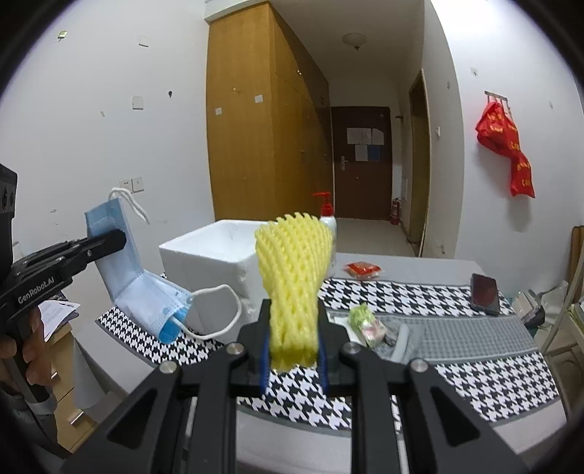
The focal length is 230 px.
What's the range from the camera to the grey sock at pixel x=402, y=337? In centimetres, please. 28.6 cm
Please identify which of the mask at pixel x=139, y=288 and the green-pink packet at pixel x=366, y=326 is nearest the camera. the mask
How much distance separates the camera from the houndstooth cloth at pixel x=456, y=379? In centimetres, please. 21.1 cm
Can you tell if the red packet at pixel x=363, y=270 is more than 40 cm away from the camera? yes
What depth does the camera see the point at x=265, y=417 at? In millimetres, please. 210 mm
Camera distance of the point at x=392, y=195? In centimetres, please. 357.9 cm
